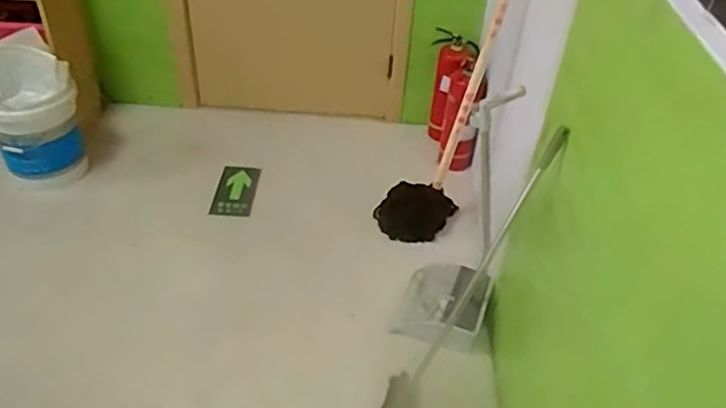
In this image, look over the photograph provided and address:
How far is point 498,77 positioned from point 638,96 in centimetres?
86.6

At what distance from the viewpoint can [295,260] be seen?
7.523 feet

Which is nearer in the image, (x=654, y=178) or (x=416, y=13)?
(x=654, y=178)

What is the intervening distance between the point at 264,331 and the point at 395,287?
48.8 cm

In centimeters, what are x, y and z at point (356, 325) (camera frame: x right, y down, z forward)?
(-2.1, 40.5, 210.7)

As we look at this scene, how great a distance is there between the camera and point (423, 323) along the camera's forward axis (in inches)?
78.84

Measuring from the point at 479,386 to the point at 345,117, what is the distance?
54.95 inches

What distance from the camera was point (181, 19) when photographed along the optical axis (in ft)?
8.35

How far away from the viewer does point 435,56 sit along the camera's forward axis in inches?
101.80

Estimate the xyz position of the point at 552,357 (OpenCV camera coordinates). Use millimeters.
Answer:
(448, 364, 1503)

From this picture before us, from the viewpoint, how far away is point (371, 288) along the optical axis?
2194 millimetres

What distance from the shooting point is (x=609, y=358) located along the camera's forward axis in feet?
4.00

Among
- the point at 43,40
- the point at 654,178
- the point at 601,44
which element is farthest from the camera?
the point at 43,40

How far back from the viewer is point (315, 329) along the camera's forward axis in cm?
217.9

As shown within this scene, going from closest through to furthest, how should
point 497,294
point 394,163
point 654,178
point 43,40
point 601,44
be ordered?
point 654,178
point 601,44
point 497,294
point 43,40
point 394,163

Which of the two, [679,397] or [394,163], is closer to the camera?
[679,397]

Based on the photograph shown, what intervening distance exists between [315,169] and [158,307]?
771 millimetres

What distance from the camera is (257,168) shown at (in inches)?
97.71

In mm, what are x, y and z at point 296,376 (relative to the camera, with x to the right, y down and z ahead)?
(-224, 577, 2126)

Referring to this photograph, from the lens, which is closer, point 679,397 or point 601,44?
point 679,397

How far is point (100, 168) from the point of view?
8.069 feet

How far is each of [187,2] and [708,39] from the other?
206.2cm

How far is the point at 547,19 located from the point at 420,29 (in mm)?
757
